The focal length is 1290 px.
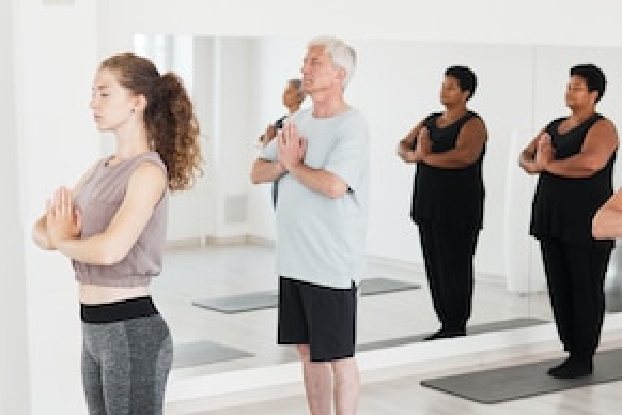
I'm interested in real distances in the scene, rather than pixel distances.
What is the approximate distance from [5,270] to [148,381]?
196cm

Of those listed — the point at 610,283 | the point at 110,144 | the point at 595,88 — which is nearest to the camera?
the point at 110,144

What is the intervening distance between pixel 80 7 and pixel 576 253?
8.75ft

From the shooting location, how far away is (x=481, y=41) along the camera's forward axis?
6.30m

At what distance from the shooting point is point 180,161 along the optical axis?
10.6 ft

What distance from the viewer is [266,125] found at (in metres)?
5.43

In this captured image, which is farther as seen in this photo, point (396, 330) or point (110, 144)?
point (396, 330)

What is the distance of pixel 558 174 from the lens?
6106 mm

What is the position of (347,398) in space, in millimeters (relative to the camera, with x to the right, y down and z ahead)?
(128, 674, 4531)

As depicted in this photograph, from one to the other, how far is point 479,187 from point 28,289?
2465mm

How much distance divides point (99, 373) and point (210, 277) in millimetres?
2443

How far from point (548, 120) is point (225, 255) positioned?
1927 mm

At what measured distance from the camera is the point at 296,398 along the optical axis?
5.73m

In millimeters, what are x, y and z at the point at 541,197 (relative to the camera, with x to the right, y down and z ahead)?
(1107, -46, 6180)

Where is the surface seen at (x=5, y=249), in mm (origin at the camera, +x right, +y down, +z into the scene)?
(-1132, 157, 4855)

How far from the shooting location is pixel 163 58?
17.3 ft

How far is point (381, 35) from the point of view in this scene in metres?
5.94

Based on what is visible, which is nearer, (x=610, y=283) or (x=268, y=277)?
(x=268, y=277)

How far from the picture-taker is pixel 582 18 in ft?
22.0

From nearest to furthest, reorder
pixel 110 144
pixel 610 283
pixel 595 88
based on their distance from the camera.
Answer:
pixel 110 144 → pixel 595 88 → pixel 610 283

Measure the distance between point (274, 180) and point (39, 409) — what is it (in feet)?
4.05

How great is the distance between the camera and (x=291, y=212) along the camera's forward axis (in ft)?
14.6
